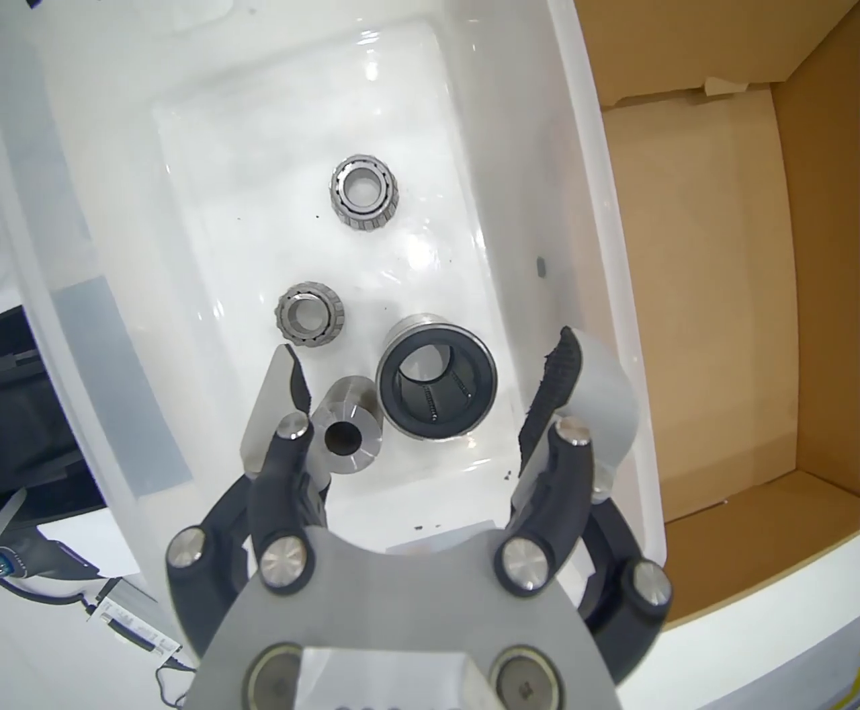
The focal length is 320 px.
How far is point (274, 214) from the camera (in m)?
0.18
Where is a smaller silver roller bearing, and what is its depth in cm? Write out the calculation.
Position in the image: (309, 314)
Edges: (275, 314), (344, 314)
Apparent size = 344 - 275 = 69 px
Real size ≈ 3.7 cm
Depth = focal length * real size / apparent size = 320 * 3.7 / 69 = 17.2 cm
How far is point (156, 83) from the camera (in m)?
0.17
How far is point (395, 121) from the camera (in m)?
0.18
